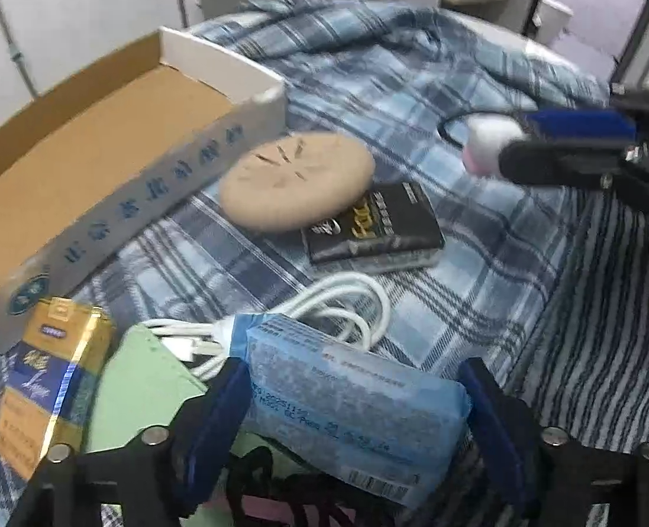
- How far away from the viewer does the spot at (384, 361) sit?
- About 10.6 cm.
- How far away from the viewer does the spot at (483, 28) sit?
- About 40.2 cm.
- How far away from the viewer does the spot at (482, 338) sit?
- About 15.6 cm.
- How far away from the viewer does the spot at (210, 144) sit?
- About 19.2 cm.
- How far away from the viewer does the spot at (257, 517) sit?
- About 10.2 cm.
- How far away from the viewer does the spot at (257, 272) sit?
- About 17.9 cm.
